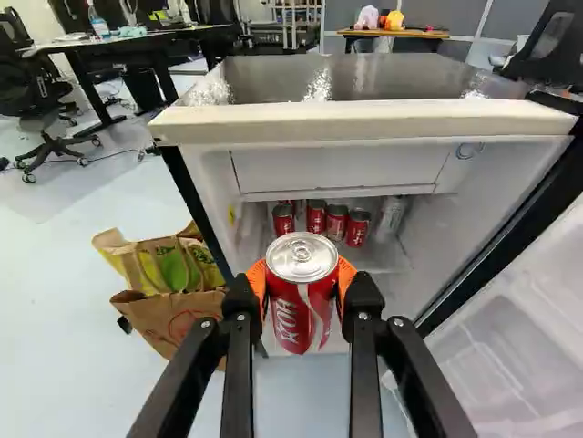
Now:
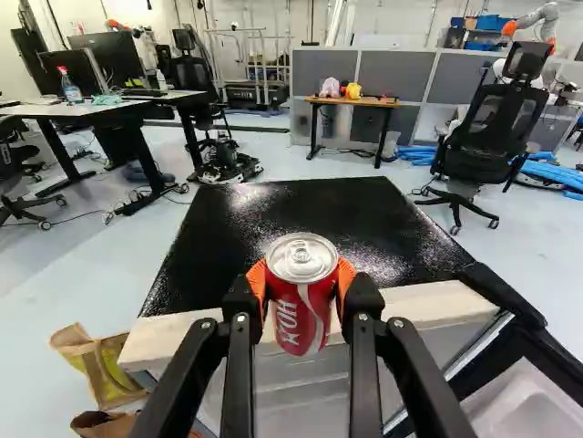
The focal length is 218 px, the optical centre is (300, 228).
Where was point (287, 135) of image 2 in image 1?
hidden
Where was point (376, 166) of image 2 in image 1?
hidden
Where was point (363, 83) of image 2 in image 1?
[406, 12]
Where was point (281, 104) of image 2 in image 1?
[310, 49]
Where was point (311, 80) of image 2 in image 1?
[347, 10]
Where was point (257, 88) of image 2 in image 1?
[284, 29]
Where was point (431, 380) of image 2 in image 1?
on the gripper
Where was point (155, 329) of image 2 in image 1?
[185, 112]
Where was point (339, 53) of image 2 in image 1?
out of view
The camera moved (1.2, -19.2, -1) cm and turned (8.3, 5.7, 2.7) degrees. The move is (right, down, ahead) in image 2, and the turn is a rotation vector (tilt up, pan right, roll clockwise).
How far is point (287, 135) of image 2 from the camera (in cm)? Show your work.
Match in image 1: hidden, so can't triangulate
Estimated depth ≈ 377.2 cm
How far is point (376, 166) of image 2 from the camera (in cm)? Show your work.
Match in image 1: hidden, so can't triangulate
Estimated depth ≈ 269.8 cm
